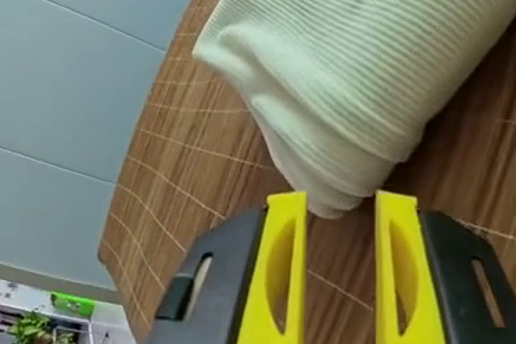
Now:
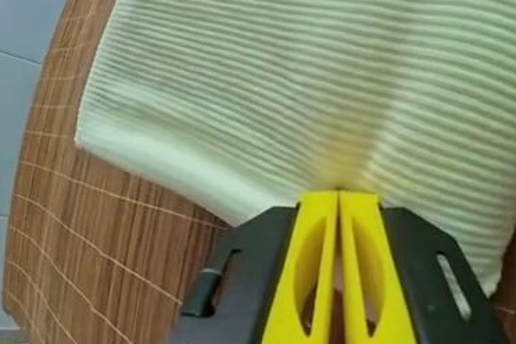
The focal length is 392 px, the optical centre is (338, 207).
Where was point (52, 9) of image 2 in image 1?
[178, 1]
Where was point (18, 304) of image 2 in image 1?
[114, 254]
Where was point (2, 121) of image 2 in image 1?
[122, 96]
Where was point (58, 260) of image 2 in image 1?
[161, 213]
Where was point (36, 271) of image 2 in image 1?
[138, 224]
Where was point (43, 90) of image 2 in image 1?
[167, 68]
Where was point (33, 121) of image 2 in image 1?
[155, 94]
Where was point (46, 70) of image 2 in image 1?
[171, 50]
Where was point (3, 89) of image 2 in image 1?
[126, 68]
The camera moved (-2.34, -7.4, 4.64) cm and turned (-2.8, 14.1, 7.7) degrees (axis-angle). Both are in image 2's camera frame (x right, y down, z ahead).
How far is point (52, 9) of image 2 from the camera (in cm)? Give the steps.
Match in image 1: (178, 1)
Lens distortion: too large to triangulate
Estimated depth: about 160.5 cm
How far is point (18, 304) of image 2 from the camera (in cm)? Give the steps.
Match in image 1: (114, 254)
Lens distortion: too large to triangulate
Estimated depth: about 95.4 cm
